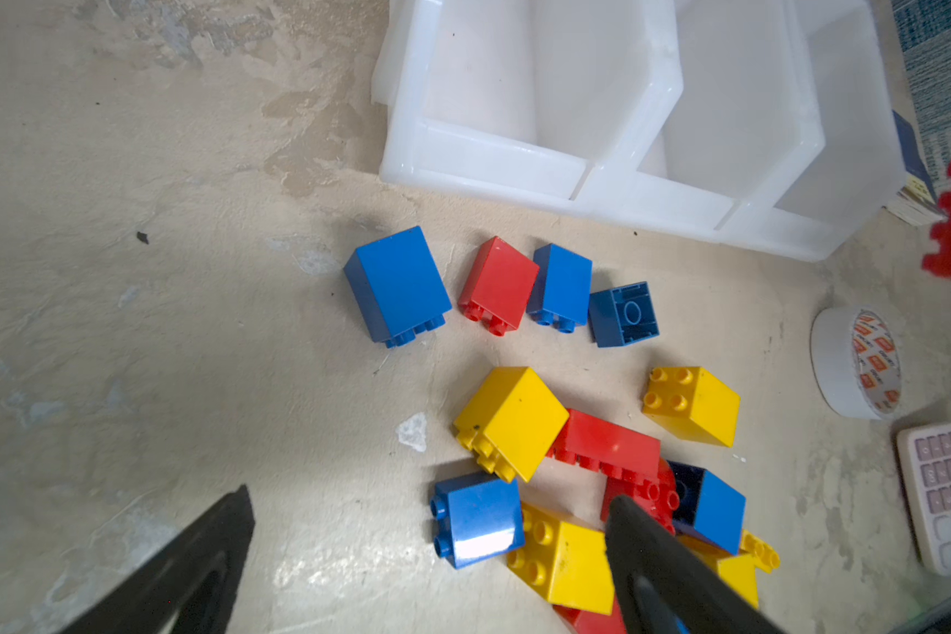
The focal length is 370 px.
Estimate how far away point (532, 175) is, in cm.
18.5
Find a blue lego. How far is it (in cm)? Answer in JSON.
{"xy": [477, 519], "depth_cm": 17.3}
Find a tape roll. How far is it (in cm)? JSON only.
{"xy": [857, 362], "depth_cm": 30.2}
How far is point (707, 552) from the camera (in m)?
0.21
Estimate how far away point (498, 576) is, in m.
0.19
